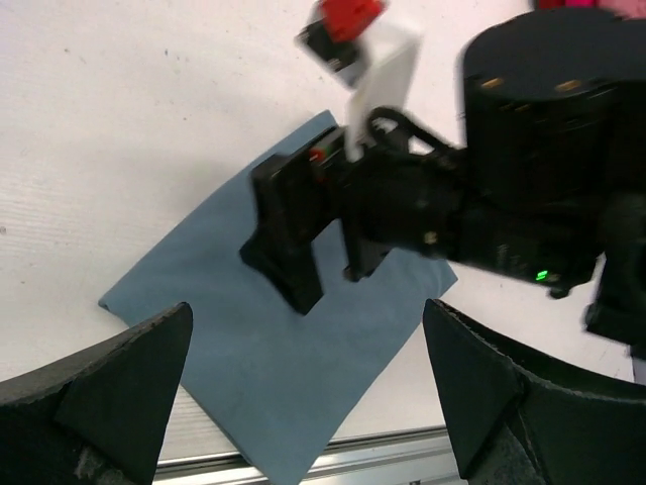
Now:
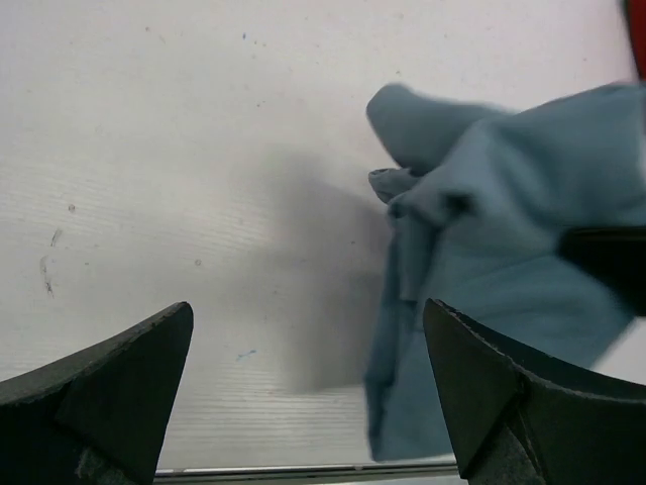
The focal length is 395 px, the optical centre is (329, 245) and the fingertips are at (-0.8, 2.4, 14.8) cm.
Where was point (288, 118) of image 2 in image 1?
[214, 130]
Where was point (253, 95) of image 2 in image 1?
[179, 109]
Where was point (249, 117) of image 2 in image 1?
[176, 131]
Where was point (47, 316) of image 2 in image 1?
out of view
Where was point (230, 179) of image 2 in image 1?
[160, 192]
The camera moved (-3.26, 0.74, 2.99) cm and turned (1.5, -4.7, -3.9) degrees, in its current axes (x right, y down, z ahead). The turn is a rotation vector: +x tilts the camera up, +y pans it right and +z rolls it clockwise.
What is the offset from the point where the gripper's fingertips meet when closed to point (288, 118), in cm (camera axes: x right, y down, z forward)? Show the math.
In image 1: (214, 130)
Lens distortion: small
Without the rotation = (214, 130) rotated by (-1.5, 4.7, 3.9) degrees = (257, 137)
Disparity in x = 257 - 288 = -31 px
Pixels from centre = 257 - 329 = -72 px
Depth = (focal length * move right - pixels from centre * move ahead) / disparity = (395 * (-3.26) - (-72) * 2.99) / (-31) = (-1287.7 - (-215.28)) / (-31) = -1072.42 / (-31) = 34.6 cm
Right of the camera = (x - centre x) * depth / focal length = (288 - 329) * 34.6 / 395 = -3.6 cm
Down from the camera = (y - centre y) * depth / focal length = (118 - 245) * 34.6 / 395 = -11.1 cm
Offset = (right, down, depth) - fingertips = (-3.6, -11.1, 34.6) - (-0.8, 2.4, 14.8) = (-2.8, -13.5, 19.8) cm
Between the fingers? no
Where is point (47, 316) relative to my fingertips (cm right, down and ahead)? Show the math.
In image 1: out of view, so can't triangulate
Estimated depth: about 25.6 cm
Right of the camera: about -18.5 cm
Down from the camera: about 4.7 cm
Offset = (right, down, depth) - fingertips = (-18.5, 4.7, 25.6) - (-0.8, 2.4, 14.8) = (-17.7, 2.3, 10.8) cm
Between the fingers? no
